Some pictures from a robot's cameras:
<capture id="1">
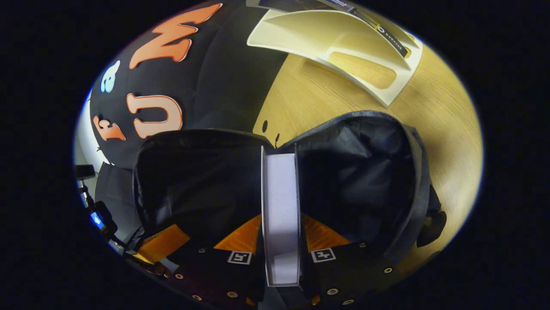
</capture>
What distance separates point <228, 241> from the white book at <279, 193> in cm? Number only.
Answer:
6.3
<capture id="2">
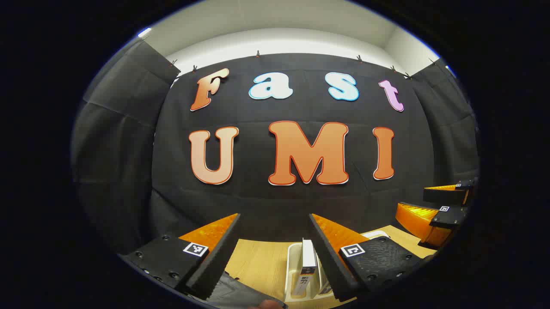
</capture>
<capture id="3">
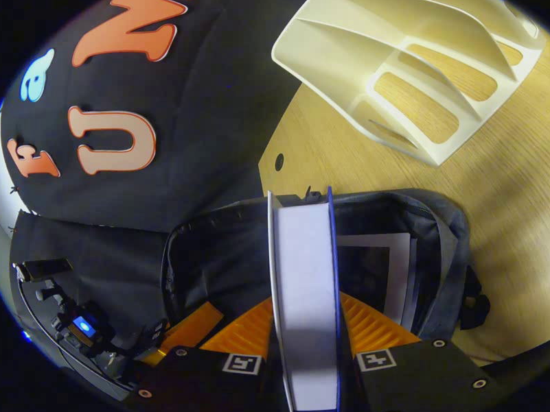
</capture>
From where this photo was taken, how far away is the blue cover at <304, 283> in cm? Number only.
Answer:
11.2
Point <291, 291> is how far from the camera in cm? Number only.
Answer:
11.2
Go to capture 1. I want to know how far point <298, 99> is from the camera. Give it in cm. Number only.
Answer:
35.7
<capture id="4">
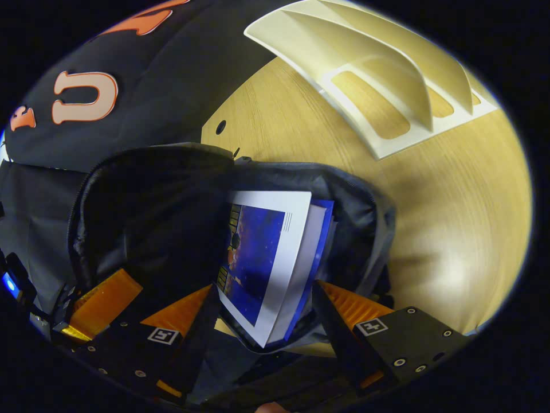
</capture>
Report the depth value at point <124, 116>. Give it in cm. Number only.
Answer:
38.8
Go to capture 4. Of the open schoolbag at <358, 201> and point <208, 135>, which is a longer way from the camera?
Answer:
point <208, 135>
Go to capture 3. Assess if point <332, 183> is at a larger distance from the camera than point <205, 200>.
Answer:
no
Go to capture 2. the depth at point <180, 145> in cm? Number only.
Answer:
73.7
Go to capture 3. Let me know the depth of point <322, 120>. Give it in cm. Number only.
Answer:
45.2
